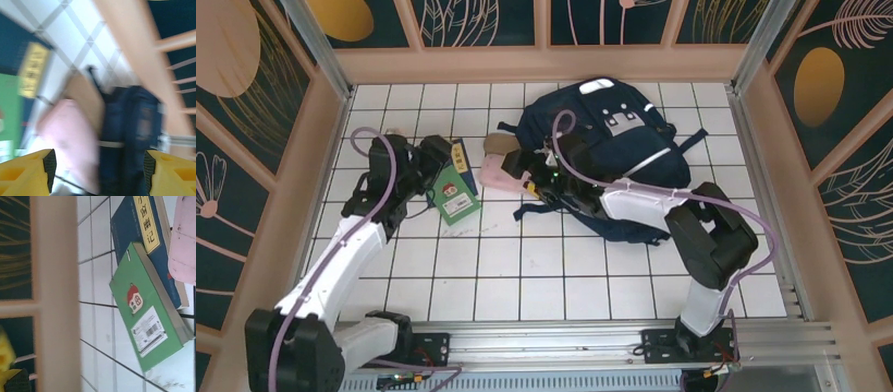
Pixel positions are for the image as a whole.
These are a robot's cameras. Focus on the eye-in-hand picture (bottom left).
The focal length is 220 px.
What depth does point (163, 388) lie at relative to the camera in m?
0.270

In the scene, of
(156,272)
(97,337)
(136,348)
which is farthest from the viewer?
(97,337)

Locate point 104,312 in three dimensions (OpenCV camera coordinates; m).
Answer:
(0.014, 0.036, 0.442)

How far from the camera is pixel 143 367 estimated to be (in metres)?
0.274

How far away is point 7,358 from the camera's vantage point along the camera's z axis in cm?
21.3

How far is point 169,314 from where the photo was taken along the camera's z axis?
227 mm

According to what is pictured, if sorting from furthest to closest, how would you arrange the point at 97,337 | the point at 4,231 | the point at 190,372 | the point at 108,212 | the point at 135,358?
1. the point at 4,231
2. the point at 97,337
3. the point at 108,212
4. the point at 135,358
5. the point at 190,372

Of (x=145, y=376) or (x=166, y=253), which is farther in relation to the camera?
(x=145, y=376)

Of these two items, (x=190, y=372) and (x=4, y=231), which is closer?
(x=190, y=372)

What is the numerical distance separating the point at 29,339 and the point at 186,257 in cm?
50.7

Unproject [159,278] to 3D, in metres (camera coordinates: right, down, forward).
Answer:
(0.073, -0.018, 0.253)

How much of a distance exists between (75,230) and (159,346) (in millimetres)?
470

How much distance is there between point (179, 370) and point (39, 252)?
0.486m

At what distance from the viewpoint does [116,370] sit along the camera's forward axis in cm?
39.9

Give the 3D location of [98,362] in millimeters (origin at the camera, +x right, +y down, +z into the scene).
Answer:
(3, 150, 483)

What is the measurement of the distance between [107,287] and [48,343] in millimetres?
283

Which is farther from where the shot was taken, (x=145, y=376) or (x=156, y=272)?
(x=145, y=376)

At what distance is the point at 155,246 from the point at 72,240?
41.0 centimetres

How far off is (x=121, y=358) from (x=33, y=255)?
377mm

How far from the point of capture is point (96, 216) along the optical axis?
46.5cm

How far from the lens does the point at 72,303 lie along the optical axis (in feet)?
2.067

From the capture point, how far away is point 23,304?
597 mm

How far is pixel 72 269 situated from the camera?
632mm
